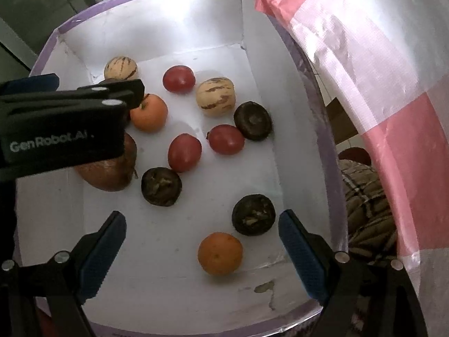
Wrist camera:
8 cm: is the passion fruit wider than that?
Answer:
No.
